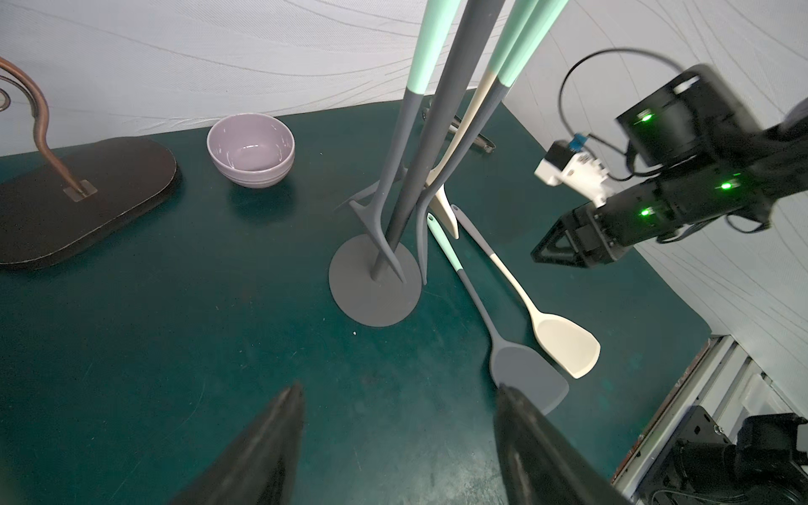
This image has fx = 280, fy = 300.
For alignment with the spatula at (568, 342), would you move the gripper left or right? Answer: right
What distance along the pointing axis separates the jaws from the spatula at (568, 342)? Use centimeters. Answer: 25.3
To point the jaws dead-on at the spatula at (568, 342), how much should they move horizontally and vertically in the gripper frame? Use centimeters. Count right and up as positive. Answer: 25.3, -22.7
